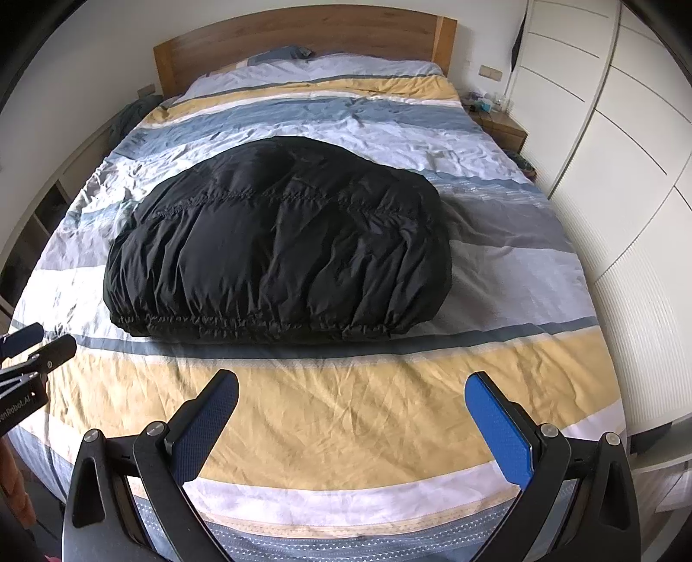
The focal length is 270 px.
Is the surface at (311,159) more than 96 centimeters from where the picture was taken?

No.

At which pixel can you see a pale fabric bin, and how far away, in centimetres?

Not in this picture.

